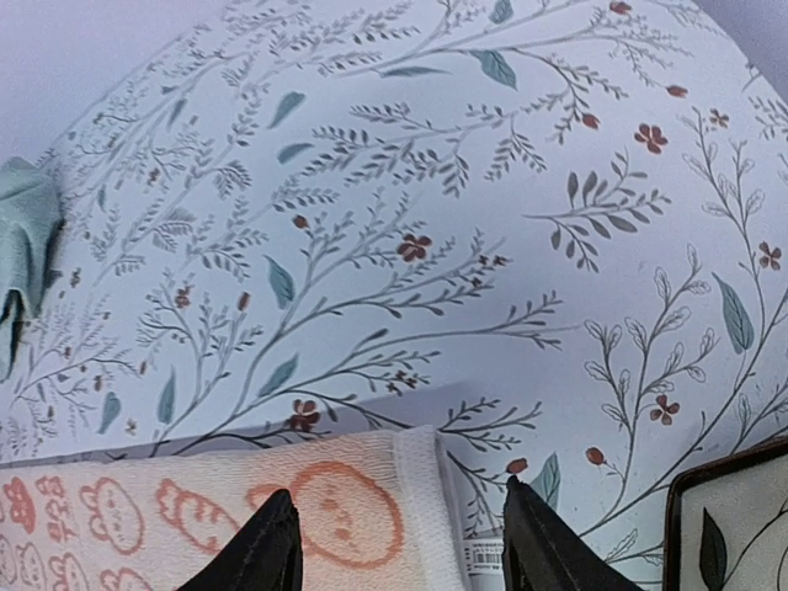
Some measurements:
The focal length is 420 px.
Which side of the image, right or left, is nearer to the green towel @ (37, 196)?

Left

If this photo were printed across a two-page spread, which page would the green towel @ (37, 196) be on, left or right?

Left

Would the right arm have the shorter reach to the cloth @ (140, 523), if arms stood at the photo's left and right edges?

No

